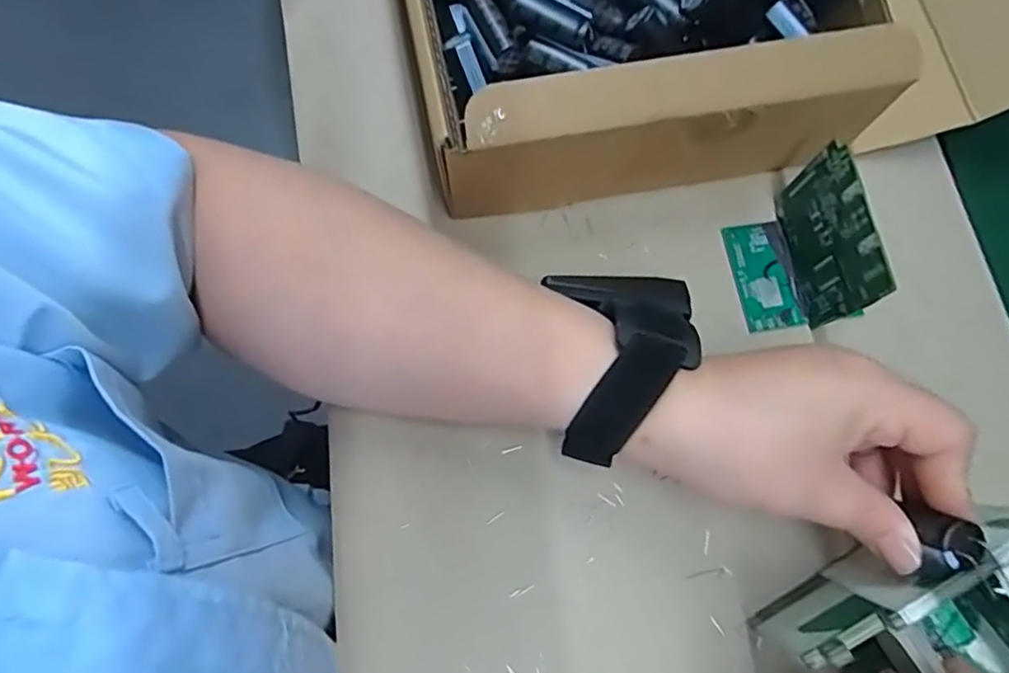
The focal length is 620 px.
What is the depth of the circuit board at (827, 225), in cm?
29.5
